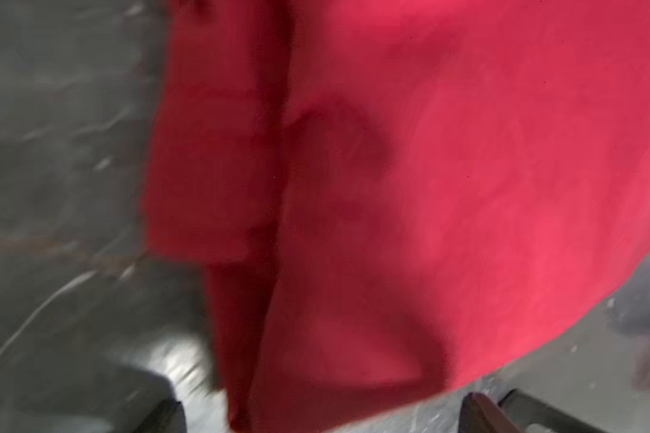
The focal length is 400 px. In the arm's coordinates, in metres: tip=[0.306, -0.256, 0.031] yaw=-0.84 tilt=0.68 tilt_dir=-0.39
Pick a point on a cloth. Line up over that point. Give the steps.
Cloth: at (421, 146)
Going straight down, the gripper lands at: (320, 429)
Error right in the image ~ 0.015 m
Error up in the image ~ 0.062 m
Image right, in the arm's axes = (cos(yaw), sin(yaw)) = (cos(-0.84), sin(-0.84)) = (0.667, -0.745)
Image up, in the arm's axes = (-sin(yaw), cos(yaw)) = (0.745, 0.667)
Move = error right * image right + error up * image up = 0.015 * (0.667, -0.745) + 0.062 * (0.745, 0.667) = (0.056, 0.030) m
Goal = tip + move = (0.306, -0.256) + (0.056, 0.030) = (0.362, -0.226) m
Length of the move = sqrt(0.056**2 + 0.030**2) = 0.064 m
Lined up to begin with (within 0.02 m)? 0.064 >= 0.02, so no
